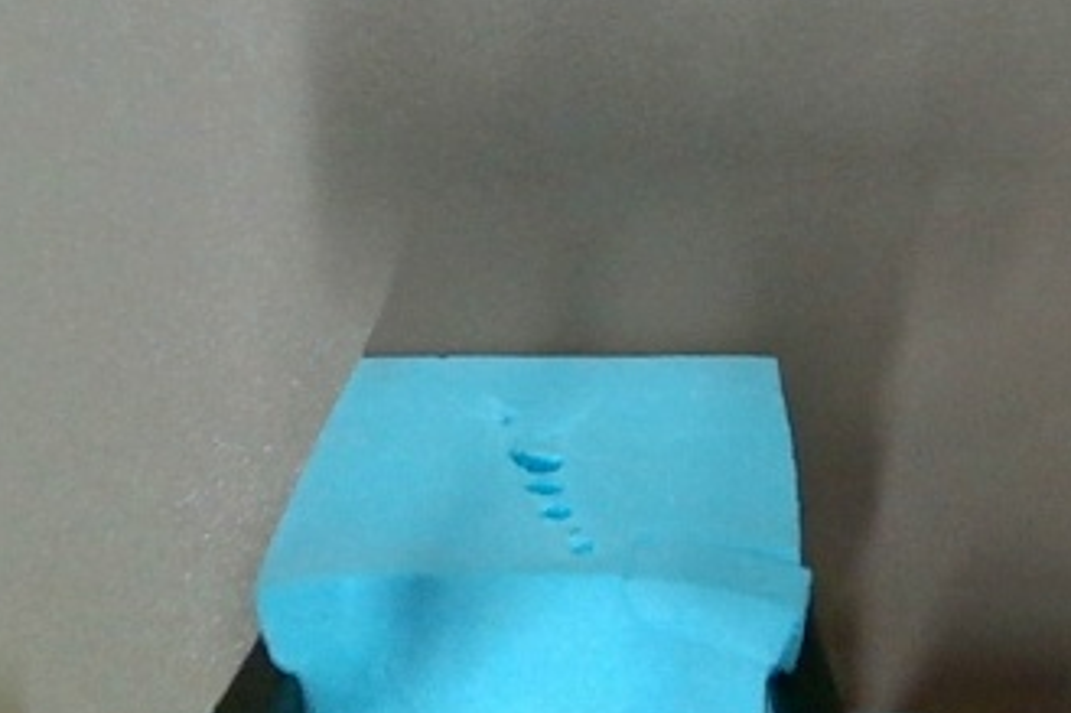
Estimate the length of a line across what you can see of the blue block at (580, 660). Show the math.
True size ≈ 5.2 cm
Edge pixels: (278, 660), (789, 660)
Size in the image = 789 - 278 = 511 px
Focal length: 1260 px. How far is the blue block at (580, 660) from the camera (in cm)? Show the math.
Distance = focal length × true size / size in the image = 1260 × 5.2 / 511 = 12.8 cm
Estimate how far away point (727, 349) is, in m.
0.188
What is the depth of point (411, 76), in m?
0.177
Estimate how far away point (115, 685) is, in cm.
19.8
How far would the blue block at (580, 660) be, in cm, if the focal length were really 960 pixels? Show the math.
Distance = focal length × true size / size in the image = 960 × 5.2 / 511 = 9.8 cm
